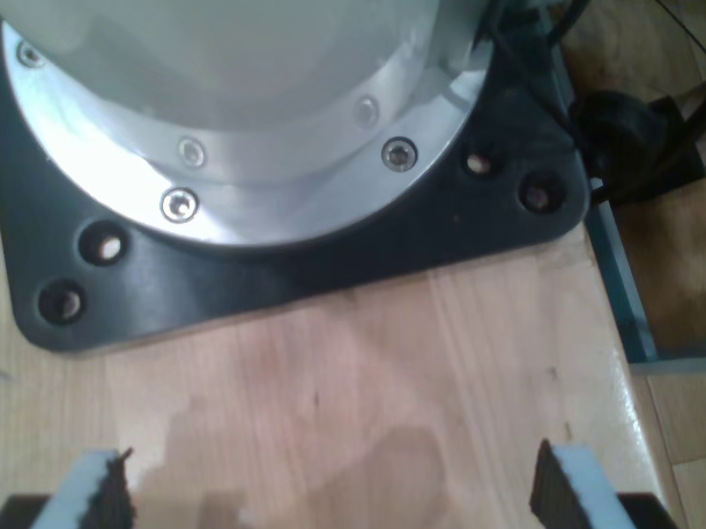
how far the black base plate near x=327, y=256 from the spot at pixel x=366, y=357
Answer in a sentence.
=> The distance is about 1.2 inches.
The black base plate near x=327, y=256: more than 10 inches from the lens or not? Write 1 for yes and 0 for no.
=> 0
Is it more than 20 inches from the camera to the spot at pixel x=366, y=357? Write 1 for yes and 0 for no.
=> 0
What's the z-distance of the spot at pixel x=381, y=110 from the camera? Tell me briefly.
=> Roughly 4.9 inches.
